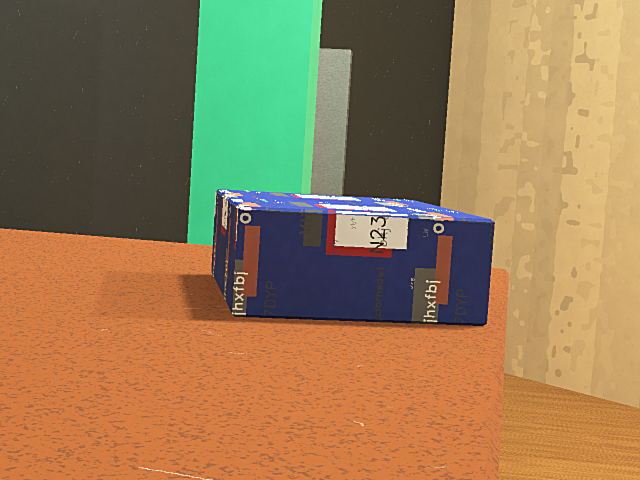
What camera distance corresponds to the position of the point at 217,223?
0.348m

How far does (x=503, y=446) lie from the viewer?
2943 millimetres

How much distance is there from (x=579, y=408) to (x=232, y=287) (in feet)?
10.895

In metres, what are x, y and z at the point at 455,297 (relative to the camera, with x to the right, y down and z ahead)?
(0.036, 0.015, 0.289)

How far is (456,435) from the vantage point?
0.580 feet

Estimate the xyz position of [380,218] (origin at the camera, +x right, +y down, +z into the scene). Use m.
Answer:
(0.016, -0.006, 0.284)

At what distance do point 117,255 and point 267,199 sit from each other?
107 mm

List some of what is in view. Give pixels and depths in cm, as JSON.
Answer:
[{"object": "box", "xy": [350, 259], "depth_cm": 28.3}]

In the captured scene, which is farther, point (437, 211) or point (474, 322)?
point (437, 211)

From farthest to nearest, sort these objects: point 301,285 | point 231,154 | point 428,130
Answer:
point 428,130 → point 231,154 → point 301,285

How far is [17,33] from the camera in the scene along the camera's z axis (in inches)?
120.31

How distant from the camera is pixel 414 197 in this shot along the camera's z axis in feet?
13.439

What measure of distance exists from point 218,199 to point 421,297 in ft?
0.293

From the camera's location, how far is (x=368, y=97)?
12.795 ft

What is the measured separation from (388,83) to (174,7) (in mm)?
920

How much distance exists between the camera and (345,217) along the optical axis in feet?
0.925

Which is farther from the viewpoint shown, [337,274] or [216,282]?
[216,282]

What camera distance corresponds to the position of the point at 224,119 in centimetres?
208.3
